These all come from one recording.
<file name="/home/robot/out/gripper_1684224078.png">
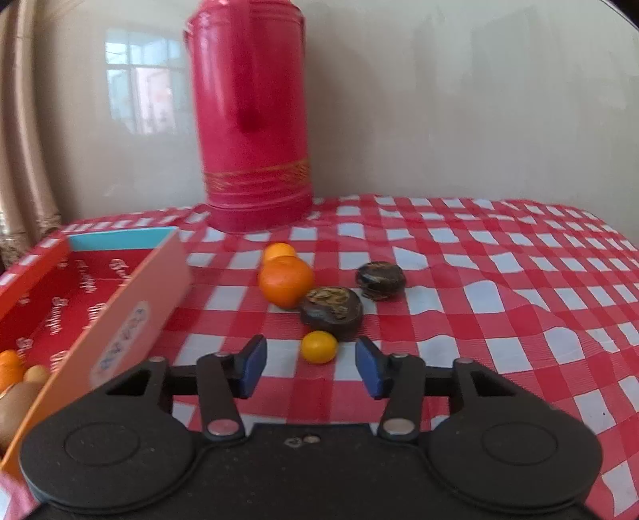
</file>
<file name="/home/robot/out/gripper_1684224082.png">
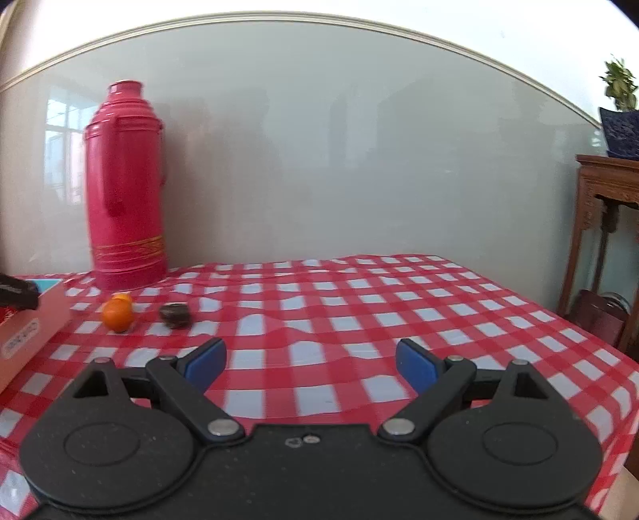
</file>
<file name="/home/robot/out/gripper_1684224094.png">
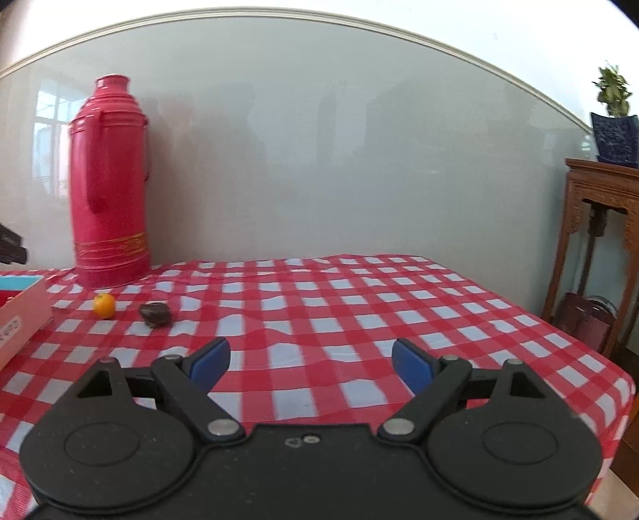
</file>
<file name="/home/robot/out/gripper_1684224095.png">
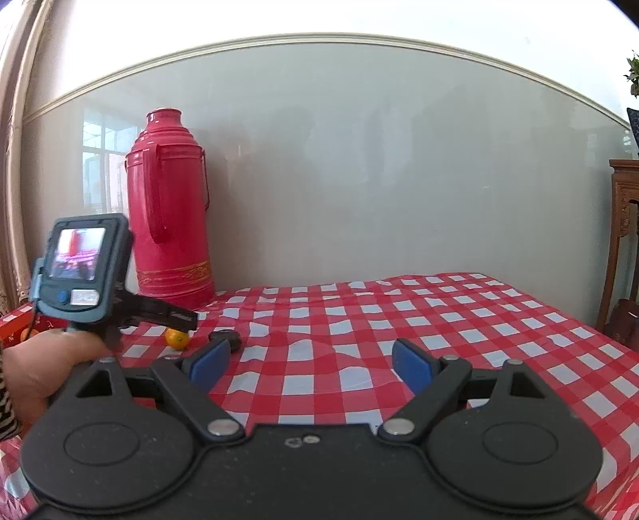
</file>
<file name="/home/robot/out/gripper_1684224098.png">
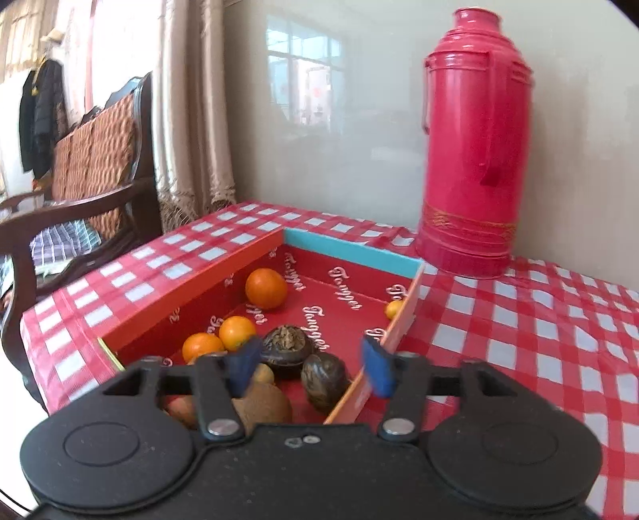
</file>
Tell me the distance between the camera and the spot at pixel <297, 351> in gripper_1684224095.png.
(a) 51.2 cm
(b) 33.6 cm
b
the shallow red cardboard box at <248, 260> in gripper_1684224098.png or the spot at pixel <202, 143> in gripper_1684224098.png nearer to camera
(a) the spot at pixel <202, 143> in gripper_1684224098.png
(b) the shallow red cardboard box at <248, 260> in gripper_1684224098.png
b
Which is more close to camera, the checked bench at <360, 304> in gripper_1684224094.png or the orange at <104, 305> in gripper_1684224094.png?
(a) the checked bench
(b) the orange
b
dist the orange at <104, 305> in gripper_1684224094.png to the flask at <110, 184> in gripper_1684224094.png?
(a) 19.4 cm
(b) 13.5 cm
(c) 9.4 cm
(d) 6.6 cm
a
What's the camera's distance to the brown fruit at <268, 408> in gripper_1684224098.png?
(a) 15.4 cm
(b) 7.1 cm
a
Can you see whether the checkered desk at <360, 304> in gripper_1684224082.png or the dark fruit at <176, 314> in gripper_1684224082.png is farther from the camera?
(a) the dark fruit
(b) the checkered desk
b
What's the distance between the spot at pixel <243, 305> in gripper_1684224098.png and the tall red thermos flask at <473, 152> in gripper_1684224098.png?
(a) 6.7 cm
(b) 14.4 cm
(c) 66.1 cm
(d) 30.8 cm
d
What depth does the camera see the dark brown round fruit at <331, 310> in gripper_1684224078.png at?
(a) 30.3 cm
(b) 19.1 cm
b
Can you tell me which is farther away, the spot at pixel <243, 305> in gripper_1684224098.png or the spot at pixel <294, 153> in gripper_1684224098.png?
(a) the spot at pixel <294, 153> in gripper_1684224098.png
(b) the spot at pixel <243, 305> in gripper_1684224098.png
a
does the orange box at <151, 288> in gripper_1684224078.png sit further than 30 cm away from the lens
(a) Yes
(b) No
b
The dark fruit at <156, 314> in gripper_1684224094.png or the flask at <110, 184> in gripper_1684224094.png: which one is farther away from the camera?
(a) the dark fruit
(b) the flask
b
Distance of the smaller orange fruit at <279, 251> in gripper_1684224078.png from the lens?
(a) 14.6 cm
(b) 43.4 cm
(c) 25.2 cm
c
